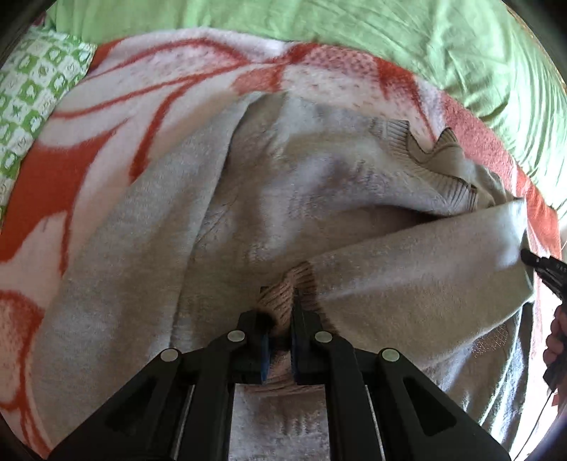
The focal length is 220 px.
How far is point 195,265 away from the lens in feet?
0.380

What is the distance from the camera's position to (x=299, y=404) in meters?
0.097

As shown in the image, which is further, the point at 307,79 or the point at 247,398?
the point at 307,79

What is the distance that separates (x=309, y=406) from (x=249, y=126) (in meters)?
0.183

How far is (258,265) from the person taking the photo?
0.120 meters

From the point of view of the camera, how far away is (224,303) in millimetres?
110

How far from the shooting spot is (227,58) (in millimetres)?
197

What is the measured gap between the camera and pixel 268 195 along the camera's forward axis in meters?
0.127

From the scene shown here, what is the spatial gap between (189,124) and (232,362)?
0.167 m

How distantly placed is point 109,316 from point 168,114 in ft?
0.538

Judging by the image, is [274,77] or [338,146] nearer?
[338,146]

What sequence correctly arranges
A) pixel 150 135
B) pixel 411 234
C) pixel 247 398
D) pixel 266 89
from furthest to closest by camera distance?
pixel 266 89, pixel 150 135, pixel 411 234, pixel 247 398

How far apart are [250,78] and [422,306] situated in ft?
0.816

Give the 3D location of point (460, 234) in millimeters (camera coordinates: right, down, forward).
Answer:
(125, -3, 115)

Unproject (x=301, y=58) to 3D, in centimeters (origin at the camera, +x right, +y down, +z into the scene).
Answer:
(2.6, -22.2, 20.1)

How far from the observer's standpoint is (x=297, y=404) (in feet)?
0.319

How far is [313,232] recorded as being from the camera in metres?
0.131

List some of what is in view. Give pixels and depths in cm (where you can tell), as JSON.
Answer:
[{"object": "orange-and-white blanket", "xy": [106, 117]}, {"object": "green-and-white patterned pillow", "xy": [32, 92]}, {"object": "pale grey-beige knit sweater", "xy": [283, 184], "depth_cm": 12.6}, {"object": "sleeve", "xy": [407, 269], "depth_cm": 10.8}, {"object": "light green sheet", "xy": [354, 28]}]
